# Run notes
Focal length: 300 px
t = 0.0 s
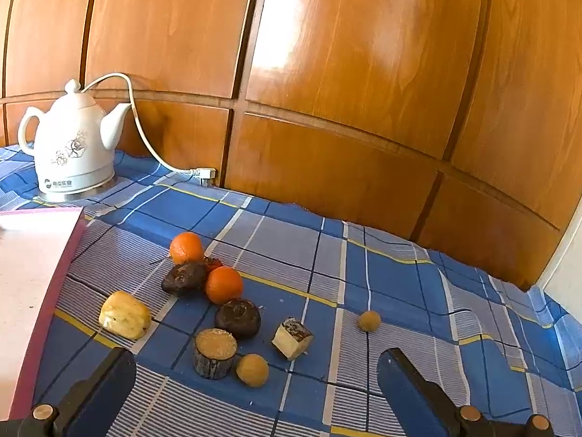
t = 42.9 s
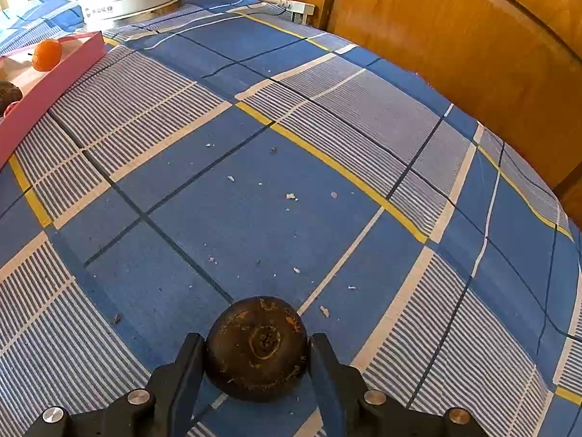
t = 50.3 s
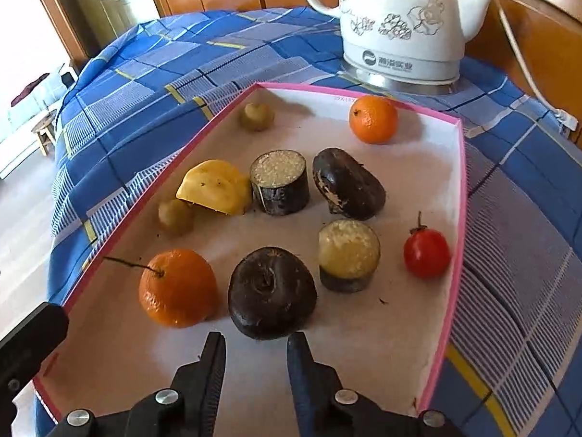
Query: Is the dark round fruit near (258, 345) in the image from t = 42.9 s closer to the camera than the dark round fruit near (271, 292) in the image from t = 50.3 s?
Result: Yes
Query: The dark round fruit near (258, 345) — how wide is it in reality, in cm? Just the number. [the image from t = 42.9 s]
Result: 3.9
